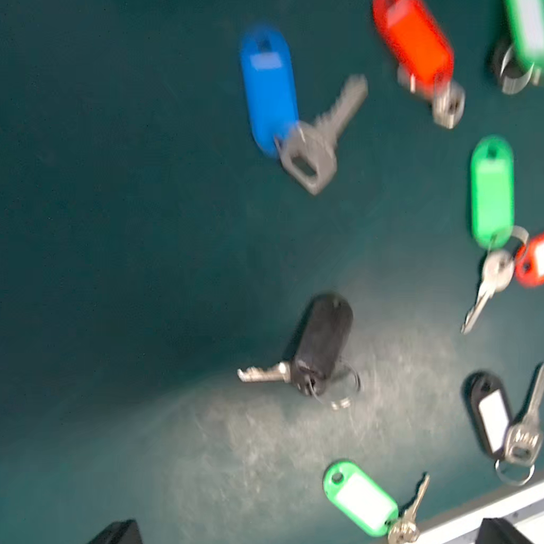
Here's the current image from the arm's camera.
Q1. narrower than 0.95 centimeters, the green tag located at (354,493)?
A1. No.

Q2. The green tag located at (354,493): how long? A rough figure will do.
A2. About 5 centimeters.

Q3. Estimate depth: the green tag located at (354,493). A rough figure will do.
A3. About 19 centimeters.

